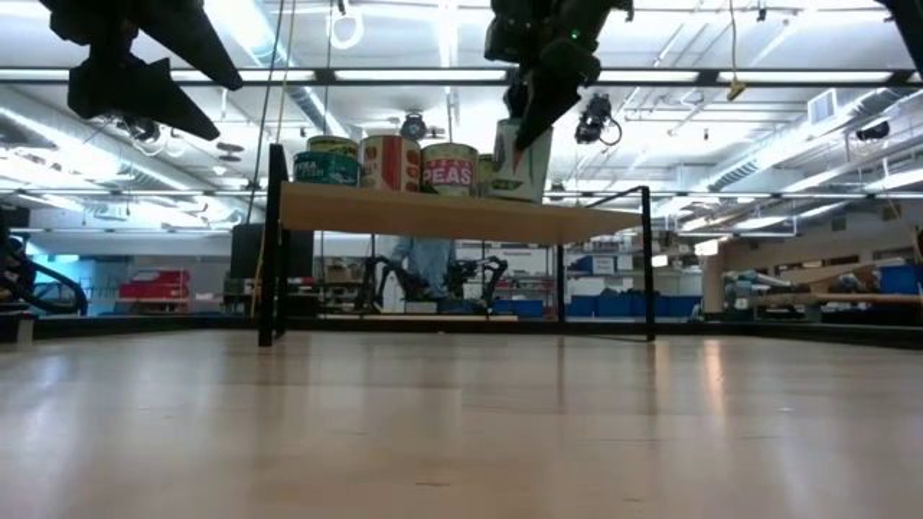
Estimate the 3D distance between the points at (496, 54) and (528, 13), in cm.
6.4
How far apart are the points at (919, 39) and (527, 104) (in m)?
0.347
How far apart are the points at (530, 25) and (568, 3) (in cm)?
6.3
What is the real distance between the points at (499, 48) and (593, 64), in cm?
12.0
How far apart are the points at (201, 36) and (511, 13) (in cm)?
29.8
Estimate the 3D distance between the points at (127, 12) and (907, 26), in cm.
62.2
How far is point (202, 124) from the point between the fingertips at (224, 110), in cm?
2.9
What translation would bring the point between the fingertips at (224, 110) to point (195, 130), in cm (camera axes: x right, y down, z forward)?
-2.8, 1.1, 1.3
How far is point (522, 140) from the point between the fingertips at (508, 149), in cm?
3.6
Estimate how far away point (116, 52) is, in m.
0.332
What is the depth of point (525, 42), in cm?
49.7
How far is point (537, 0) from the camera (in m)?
0.528
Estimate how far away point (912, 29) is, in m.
0.422
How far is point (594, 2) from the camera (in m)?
0.500
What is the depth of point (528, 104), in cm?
48.3
